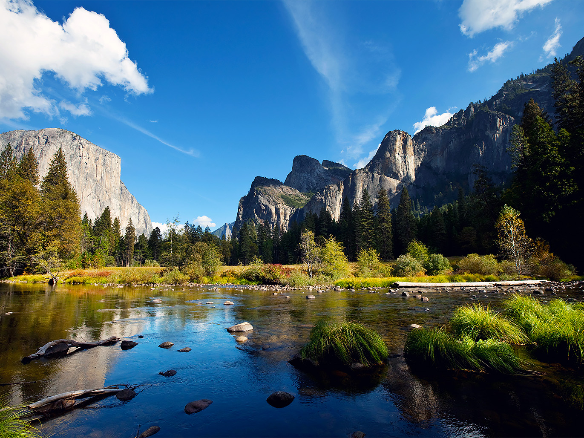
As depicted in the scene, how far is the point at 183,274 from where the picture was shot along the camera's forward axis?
4232cm

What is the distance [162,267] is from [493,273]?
2008 inches

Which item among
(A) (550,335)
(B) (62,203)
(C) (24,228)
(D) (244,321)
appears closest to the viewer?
(A) (550,335)

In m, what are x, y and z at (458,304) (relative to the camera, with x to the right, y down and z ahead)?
(10.96, 5.64, 17.69)

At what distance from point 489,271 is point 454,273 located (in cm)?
464

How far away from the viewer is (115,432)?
4.40 m

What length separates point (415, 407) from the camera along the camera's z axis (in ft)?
17.4

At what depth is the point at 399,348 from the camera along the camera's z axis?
29.3ft

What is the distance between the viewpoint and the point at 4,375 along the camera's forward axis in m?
6.60

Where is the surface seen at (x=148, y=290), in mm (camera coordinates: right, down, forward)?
(-17518, 8738, 32133)

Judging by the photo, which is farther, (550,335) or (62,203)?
(62,203)

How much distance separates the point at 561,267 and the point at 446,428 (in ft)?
122

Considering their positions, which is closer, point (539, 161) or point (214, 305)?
point (214, 305)

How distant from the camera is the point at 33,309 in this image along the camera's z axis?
16.0 m

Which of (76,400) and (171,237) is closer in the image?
(76,400)

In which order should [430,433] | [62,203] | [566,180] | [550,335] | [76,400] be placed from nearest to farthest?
[430,433], [76,400], [550,335], [566,180], [62,203]

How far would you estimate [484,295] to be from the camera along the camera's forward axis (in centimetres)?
2147

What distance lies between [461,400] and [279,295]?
22.0m

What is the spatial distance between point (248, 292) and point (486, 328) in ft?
79.2

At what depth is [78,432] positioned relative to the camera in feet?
14.3

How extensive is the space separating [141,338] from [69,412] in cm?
578

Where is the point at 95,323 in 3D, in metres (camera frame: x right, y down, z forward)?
(-9.65, 5.13, 12.84)

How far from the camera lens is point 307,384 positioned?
649 centimetres
